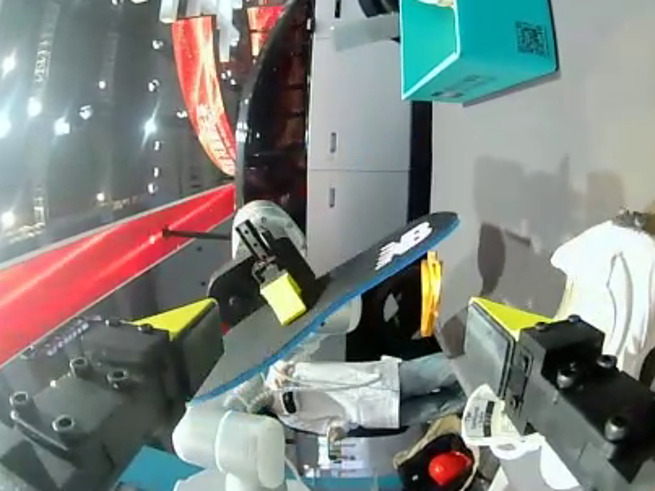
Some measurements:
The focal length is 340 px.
Camera-wise, the point at (156, 272) or the point at (111, 179), which is closer? The point at (111, 179)
The point at (303, 82) or the point at (494, 332): which one is farther away from the camera? The point at (303, 82)
Checking: how far is the point at (605, 202) from my camera right now? 0.27 m
